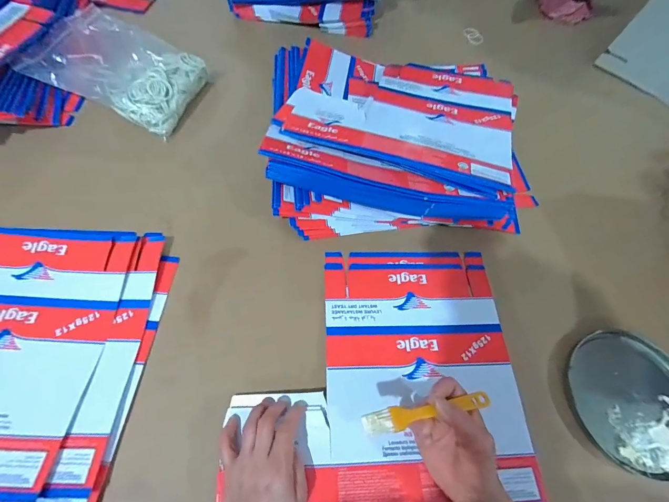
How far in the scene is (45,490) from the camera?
325mm

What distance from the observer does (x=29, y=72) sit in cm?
52.3

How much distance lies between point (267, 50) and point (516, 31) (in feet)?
2.06

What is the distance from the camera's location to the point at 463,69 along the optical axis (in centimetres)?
63.6

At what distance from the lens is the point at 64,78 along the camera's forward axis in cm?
53.7

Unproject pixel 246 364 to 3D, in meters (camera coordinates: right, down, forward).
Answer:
(-0.108, 0.140, 0.415)

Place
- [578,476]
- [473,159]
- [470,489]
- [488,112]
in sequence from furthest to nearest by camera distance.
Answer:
1. [488,112]
2. [473,159]
3. [578,476]
4. [470,489]

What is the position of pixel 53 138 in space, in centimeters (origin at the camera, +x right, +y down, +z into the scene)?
(-45.8, -18.4, 54.8)

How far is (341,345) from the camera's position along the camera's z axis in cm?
42.5

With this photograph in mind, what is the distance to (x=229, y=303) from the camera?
442 mm

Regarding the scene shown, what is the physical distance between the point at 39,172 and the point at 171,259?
282 millimetres

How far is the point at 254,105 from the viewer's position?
61.6 cm

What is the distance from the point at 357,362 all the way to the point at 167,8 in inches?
31.30

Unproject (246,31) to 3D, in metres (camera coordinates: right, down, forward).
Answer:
(-0.192, -0.476, 0.732)

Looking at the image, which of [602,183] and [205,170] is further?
[602,183]

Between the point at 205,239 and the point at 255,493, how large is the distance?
1.030ft

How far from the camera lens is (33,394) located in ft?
1.22

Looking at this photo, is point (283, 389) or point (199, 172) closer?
point (283, 389)

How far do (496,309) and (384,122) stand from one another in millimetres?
327

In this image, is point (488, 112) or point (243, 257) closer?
point (243, 257)

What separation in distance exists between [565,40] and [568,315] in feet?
2.33

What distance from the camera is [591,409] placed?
1.369 ft

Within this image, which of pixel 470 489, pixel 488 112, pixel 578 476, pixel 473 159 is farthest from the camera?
pixel 488 112
